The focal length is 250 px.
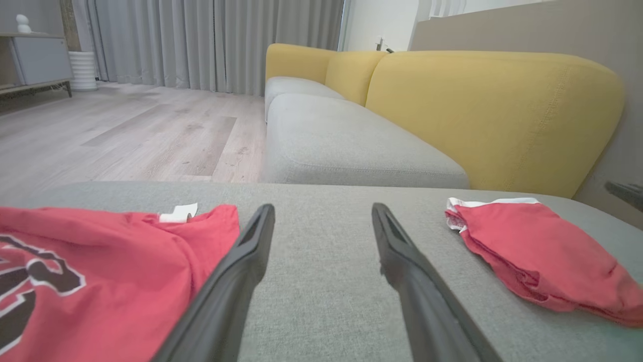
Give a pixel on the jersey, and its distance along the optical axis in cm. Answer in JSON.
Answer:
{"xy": [101, 267], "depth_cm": 17.2}

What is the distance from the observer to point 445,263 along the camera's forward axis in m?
0.252

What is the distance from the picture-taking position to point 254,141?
169.0cm

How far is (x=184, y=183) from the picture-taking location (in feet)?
1.186

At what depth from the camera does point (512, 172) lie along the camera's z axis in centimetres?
65.8

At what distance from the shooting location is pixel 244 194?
0.341 m

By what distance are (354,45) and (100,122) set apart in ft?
8.042

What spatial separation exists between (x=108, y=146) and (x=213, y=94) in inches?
79.64

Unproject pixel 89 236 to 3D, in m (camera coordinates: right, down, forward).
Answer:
(-0.168, 0.032, 0.170)

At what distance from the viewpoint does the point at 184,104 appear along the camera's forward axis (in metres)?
2.358

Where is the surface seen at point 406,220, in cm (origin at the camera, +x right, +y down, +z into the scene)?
(10.9, 3.6, 31.7)

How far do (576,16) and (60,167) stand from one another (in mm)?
2080

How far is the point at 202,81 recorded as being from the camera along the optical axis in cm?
317.6

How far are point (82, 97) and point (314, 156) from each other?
2766 millimetres

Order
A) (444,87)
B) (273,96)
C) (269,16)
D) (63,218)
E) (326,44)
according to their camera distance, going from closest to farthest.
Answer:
(63,218)
(444,87)
(273,96)
(269,16)
(326,44)

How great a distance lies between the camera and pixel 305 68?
2.612 m

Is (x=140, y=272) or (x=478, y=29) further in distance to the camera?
(x=478, y=29)

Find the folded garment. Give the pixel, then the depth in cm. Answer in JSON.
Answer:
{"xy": [537, 251], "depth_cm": 24.1}

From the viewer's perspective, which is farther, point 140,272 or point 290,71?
point 290,71
